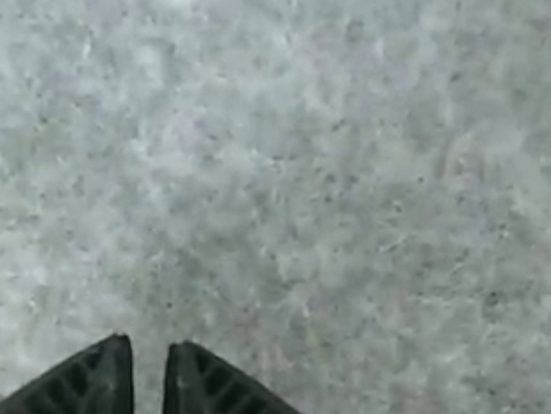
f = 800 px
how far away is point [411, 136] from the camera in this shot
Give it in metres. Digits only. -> 0.135
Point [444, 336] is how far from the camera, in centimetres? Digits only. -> 14.0
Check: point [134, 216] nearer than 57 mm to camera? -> nope
